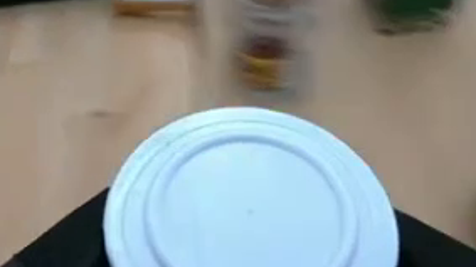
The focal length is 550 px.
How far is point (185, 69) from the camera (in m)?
0.502
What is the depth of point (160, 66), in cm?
50.7
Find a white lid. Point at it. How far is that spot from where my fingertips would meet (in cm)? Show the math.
Where the fingertips would meet: pixel (243, 216), depth ≈ 10.9 cm
White lid: pixel (249, 225), depth ≈ 8.1 cm
Forward = object depth − fingertip depth = 8.1 − 10.9 = -2.8 cm
Right of the fingertips ≈ -0.2 cm
Down from the fingertips ≈ -0.3 cm
Distance = √(forward² + right² + down²) = √((-2.8)² + (-0.2)² + (-0.3)²) = 2.8 cm
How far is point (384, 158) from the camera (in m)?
0.242
